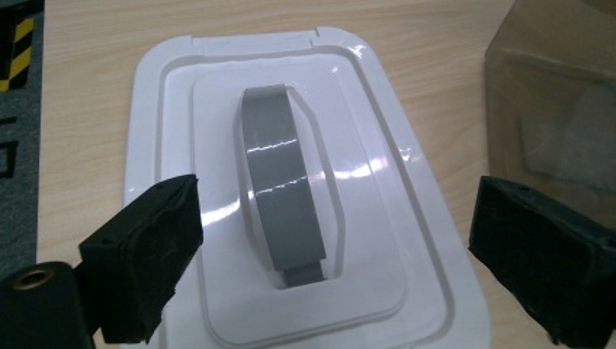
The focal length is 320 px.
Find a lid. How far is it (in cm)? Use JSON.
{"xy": [378, 181], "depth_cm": 18.6}
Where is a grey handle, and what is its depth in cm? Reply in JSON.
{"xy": [281, 181], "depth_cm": 14.1}
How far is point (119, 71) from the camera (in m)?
0.218
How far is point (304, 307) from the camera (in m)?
0.149
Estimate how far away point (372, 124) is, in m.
0.208
